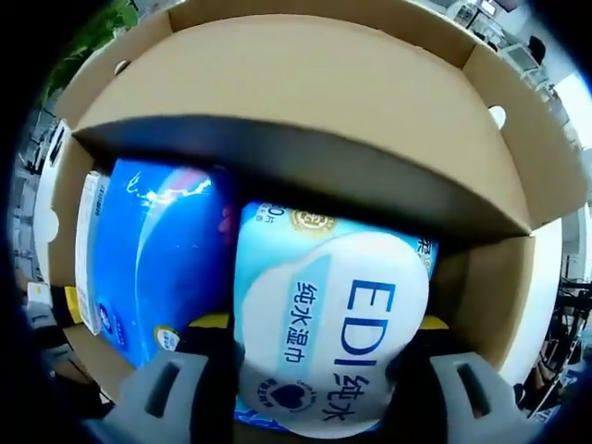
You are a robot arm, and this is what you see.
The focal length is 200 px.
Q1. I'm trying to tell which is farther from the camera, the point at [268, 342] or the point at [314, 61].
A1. the point at [268, 342]

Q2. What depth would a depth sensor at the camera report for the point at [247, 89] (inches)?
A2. 1.6 in

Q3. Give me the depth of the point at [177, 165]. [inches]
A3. 2.9 in

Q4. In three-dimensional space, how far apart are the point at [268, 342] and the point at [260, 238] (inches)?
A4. 1.7 in

